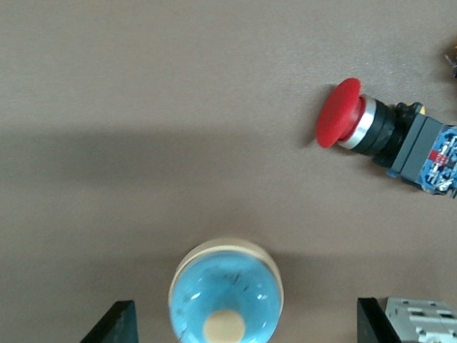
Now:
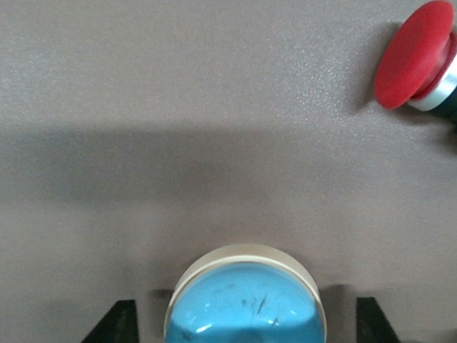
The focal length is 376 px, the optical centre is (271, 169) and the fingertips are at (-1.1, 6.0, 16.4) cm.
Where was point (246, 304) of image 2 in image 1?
[226, 278]
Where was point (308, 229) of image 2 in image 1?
[271, 227]
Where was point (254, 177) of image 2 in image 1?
[233, 191]
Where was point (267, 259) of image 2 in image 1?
[242, 248]
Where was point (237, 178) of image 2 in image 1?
[221, 191]
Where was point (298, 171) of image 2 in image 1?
[264, 187]
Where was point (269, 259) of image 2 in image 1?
[243, 248]
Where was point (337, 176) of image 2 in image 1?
[292, 190]
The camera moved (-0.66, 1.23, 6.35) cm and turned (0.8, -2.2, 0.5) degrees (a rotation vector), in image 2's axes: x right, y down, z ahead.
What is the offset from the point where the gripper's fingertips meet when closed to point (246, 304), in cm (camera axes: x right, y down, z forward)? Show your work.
In image 1: (226, 278)
Lens distortion: small
Corrected for the turn = (226, 278) rotated by (-0.8, 2.2, -0.5) degrees = (241, 284)
Parallax in y = 284 - 304 = -20 px
Pixels from centre = 284 - 169 = 115 px
Depth = (focal length · move down - pixels from centre · move ahead) / parallax = (376 · 1.23 - 115 · 6.35) / (-20) = (462.48 - 730.25) / (-20) = -267.77 / (-20) = 13.4 cm
Right of the camera = (x - centre x) · depth / focal length = (246 - 271) · 13.4 / 376 = -0.9 cm
Down from the camera = (y - centre y) · depth / focal length = (304 - 169) · 13.4 / 376 = 4.8 cm
From the fingertips = (right, down, depth) - fingertips = (-0.9, 4.8, 13.4) - (-1.1, 6.0, 16.4) = (0.2, -1.2, -3.0) cm
Between the fingers? maybe
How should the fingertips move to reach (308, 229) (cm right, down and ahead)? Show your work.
In image 1: (271, 227)
Lens distortion: small
Corrected for the turn = (271, 227) rotated by (-0.8, 2.2, -0.5) degrees = (286, 232)
Parallax in x = 286 - 308 = -22 px
Pixels from centre = 286 - 271 = 15 px
Depth = (focal length · move right - pixels from centre · move ahead) / parallax = (376 · (-0.66) - 15 · 6.35) / (-22) = (-248.16 - 95.25) / (-22) = -343.41 / (-22) = 15.6 cm
Right of the camera = (x - centre x) · depth / focal length = (308 - 271) · 15.6 / 376 = 1.5 cm
Down from the camera = (y - centre y) · depth / focal length = (229 - 169) · 15.6 / 376 = 2.5 cm
From the fingertips = (right, down, depth) - fingertips = (1.5, 2.5, 15.6) - (-1.1, 6.0, 16.4) = (2.6, -3.5, -0.8) cm
Between the fingers? no
